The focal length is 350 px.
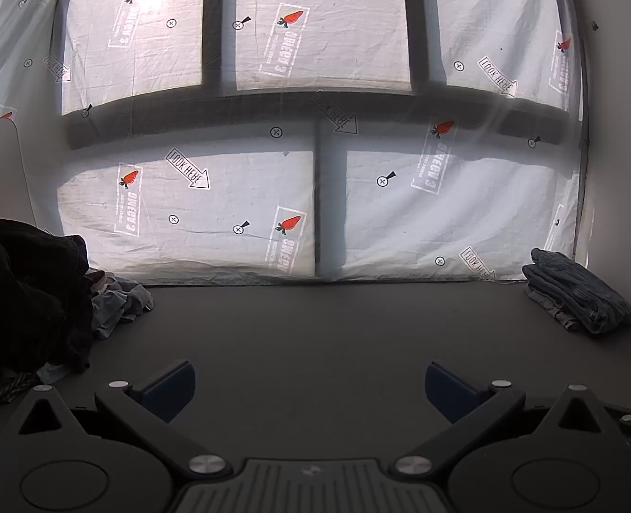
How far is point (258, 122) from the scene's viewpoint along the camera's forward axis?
33.46 inches

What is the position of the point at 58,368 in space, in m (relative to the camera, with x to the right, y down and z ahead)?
(-0.503, 0.208, 0.531)

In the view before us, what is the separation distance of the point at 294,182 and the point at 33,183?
764 mm

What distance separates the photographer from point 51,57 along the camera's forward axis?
739 mm

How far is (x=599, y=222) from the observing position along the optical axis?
84.7 cm

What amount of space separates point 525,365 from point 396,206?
20.56 inches

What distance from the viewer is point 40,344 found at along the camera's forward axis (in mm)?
504

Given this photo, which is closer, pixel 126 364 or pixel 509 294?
pixel 126 364

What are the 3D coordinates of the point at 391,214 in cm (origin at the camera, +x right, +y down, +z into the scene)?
(20.3, -11.4, 92.9)

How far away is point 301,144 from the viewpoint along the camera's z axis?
0.869m

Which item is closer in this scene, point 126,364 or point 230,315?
point 126,364

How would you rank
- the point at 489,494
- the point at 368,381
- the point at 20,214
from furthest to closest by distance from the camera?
the point at 20,214
the point at 368,381
the point at 489,494

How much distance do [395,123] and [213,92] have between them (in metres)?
0.474

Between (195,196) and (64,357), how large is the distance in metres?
0.539

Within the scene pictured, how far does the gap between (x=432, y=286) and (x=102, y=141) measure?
102.7cm

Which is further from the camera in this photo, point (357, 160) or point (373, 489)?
point (357, 160)

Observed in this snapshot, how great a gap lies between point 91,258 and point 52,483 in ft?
3.649

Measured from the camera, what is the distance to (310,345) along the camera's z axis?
2.226 feet

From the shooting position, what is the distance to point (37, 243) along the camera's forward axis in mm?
560

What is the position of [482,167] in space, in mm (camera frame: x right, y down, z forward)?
(461, -253, 887)

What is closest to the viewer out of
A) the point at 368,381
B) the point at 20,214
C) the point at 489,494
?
the point at 489,494

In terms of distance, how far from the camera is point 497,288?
922mm

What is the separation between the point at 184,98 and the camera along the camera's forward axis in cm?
82.3
